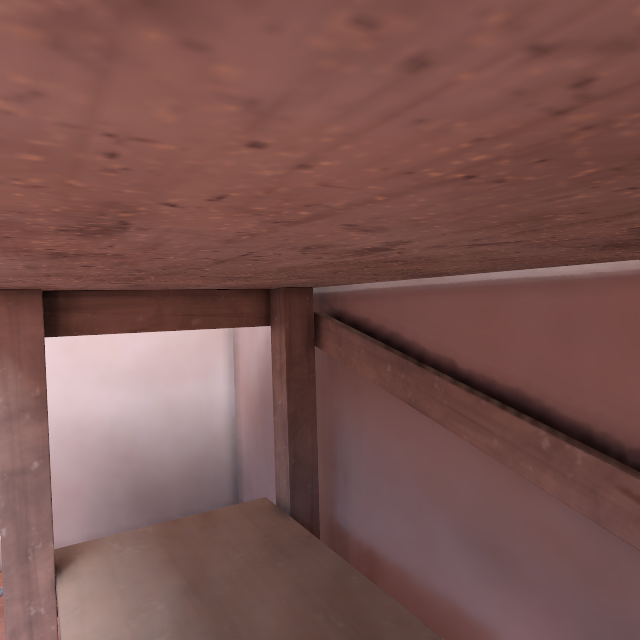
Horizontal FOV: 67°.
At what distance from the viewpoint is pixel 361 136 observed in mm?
105

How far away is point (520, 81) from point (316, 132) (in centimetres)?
4.0

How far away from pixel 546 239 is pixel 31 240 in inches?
11.50

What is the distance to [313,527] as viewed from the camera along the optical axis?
1012 millimetres

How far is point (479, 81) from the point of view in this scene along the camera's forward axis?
3.16 inches

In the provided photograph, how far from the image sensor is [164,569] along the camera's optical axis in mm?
794

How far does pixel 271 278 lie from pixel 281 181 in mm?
508

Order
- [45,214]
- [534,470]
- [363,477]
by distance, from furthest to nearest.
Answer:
[363,477]
[534,470]
[45,214]

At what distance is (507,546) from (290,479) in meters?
0.448

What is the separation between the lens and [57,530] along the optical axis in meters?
1.318

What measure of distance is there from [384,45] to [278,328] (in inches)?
36.79

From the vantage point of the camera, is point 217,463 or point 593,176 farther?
point 217,463

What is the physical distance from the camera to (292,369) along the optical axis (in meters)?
0.982

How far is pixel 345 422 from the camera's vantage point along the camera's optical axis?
1.012 meters

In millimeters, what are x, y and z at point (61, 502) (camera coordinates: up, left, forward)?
(-500, 708, 1322)

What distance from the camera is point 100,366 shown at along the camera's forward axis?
136.7 cm

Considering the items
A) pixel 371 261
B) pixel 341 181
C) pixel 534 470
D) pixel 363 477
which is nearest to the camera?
pixel 341 181

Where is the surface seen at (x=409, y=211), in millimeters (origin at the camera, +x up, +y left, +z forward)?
(44, -36, 194)

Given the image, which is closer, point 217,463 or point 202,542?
point 202,542

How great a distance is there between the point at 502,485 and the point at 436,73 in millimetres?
697

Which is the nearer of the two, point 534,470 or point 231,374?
point 534,470

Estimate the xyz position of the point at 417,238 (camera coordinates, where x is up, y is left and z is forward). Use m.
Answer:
(0.047, -0.056, 0.278)

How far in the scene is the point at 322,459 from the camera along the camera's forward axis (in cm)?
110.1
